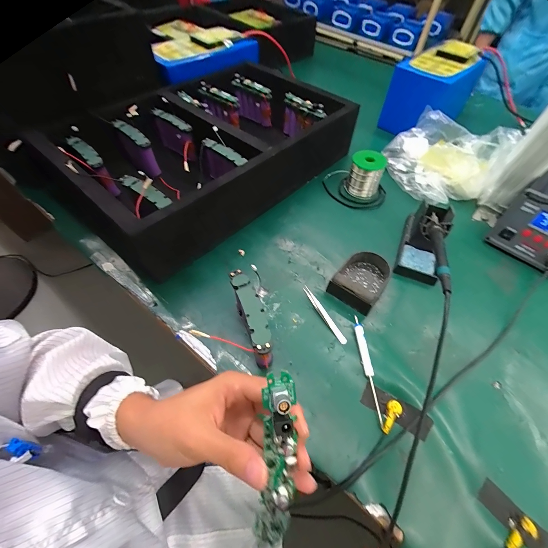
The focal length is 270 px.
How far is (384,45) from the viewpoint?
1361 millimetres

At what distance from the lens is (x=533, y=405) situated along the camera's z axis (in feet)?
1.081

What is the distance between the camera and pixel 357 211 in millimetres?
559

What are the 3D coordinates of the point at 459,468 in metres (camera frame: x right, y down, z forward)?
(0.209, 0.219, 0.290)

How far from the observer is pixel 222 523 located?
14.43 inches

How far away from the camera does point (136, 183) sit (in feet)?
1.445

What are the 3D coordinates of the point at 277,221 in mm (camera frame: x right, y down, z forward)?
(8, -100, 523)

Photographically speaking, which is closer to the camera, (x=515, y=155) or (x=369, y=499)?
(x=369, y=499)

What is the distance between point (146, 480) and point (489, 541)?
0.364 m

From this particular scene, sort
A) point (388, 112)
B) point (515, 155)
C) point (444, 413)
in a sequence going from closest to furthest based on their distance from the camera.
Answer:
point (444, 413) < point (515, 155) < point (388, 112)

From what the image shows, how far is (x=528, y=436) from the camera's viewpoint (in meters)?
0.308

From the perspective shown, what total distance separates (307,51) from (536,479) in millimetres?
1244

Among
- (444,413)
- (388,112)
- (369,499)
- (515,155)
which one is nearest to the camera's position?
(369,499)

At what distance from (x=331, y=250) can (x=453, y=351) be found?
244 mm

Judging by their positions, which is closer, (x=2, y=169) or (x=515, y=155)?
(x=515, y=155)

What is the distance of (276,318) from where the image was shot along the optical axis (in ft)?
1.328

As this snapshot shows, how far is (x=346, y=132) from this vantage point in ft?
2.002

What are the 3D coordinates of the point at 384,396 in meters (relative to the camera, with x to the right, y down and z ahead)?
(0.143, 0.158, 0.339)

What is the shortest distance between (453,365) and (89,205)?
577 mm

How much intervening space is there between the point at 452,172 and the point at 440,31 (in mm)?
1405

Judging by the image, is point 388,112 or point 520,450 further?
point 388,112

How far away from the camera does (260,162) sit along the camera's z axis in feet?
1.467

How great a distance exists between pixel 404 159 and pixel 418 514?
63.6cm
